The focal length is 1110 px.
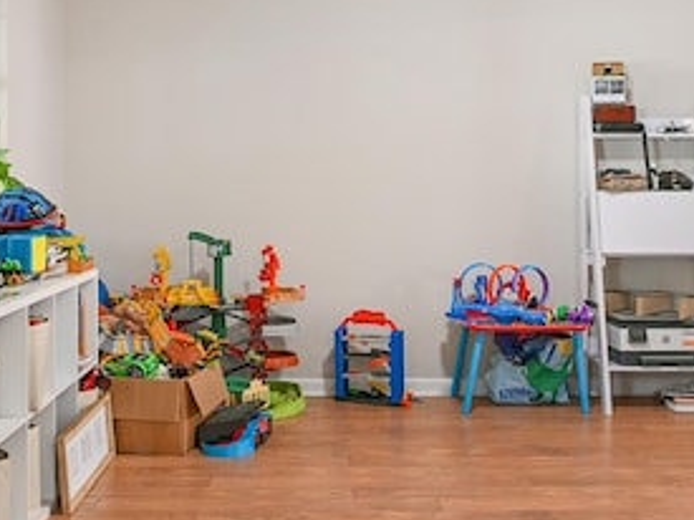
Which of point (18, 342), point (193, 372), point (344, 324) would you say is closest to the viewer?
point (18, 342)

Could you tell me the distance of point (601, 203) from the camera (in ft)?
19.1

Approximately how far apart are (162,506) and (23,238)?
1.07m

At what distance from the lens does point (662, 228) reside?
5798 mm

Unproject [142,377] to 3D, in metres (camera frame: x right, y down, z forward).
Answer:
(-0.89, 0.51, 4.78)

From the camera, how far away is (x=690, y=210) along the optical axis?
5.80 metres

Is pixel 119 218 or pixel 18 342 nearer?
pixel 18 342

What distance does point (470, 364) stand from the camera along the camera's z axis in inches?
230

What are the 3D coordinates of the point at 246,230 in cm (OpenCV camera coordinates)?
(-56, -16, 607)

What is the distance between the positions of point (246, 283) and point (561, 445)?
2004 millimetres

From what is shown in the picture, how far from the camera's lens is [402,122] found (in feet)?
19.9

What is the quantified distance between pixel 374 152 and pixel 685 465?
2.41 meters

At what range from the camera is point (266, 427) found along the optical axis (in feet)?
16.4

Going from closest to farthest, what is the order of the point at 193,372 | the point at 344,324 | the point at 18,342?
the point at 18,342 < the point at 193,372 < the point at 344,324

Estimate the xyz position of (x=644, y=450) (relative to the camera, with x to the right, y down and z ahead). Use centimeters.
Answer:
(129, 82, 486)

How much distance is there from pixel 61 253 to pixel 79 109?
74.8 inches

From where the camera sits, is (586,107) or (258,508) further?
(586,107)

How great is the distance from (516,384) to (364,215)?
122cm

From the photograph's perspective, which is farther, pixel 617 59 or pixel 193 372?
pixel 617 59

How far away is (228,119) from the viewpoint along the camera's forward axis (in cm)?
606

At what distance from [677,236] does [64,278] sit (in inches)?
128

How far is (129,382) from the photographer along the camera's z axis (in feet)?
15.6

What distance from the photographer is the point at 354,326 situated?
602cm
